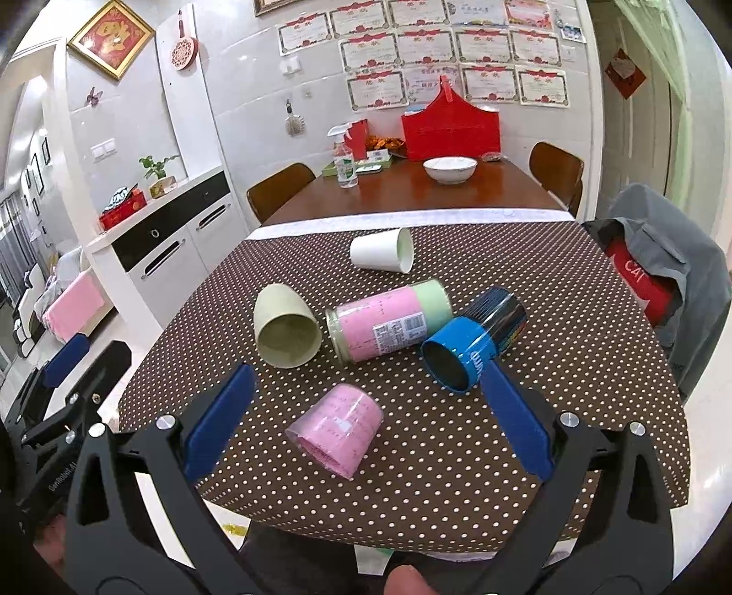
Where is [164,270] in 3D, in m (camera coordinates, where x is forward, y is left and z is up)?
(1.087, 0.962, 0.058)

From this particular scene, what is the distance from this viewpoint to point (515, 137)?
1.112 metres

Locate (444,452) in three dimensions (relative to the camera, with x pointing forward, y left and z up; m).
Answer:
(0.217, -0.071, -0.155)

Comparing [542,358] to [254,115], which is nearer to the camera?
[542,358]

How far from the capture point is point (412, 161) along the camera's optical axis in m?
1.114

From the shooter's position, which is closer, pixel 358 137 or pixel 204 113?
pixel 358 137

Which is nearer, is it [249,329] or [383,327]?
[383,327]

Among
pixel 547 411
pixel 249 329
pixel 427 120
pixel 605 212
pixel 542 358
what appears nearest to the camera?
pixel 547 411

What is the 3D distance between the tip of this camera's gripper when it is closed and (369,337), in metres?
0.162

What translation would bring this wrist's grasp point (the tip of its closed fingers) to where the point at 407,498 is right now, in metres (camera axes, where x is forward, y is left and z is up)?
(0.058, -0.033, -0.147)

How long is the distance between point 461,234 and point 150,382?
62.5 cm

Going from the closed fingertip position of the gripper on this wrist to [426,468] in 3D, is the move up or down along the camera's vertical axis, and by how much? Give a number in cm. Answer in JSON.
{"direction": "down", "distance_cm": 12.9}

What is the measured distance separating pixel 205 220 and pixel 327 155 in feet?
2.500

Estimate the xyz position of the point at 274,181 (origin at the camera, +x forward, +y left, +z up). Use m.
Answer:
(1.026, 0.370, 0.400)

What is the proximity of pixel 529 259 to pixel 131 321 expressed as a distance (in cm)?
158.5

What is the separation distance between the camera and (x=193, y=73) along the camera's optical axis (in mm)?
1084

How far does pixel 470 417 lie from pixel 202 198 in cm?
160.2

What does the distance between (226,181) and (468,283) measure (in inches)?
64.43

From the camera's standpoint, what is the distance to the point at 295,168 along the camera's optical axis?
3.750ft

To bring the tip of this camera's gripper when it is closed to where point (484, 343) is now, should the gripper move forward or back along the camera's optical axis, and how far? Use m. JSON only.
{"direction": "forward", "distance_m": 0.115}

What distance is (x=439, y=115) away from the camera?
3.224 ft

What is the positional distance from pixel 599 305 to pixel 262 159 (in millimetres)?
1644

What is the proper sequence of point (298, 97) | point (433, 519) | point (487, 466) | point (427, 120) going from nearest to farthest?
point (433, 519) → point (487, 466) → point (427, 120) → point (298, 97)

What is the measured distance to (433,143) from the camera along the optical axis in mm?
1068

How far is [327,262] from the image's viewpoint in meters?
0.530

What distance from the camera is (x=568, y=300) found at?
0.330 m

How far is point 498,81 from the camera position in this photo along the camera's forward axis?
0.964 meters
